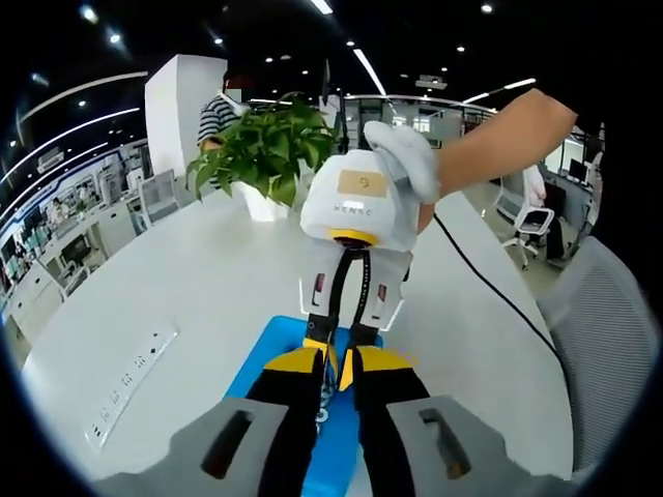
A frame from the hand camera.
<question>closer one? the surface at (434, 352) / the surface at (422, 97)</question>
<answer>the surface at (434, 352)</answer>
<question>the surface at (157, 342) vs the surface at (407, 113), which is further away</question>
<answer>the surface at (407, 113)</answer>
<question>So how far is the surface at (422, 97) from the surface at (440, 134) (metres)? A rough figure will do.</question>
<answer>approx. 1.1 m</answer>
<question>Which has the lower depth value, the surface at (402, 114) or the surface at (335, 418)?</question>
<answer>the surface at (335, 418)</answer>
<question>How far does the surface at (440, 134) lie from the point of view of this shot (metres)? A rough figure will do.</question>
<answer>approx. 4.8 m</answer>
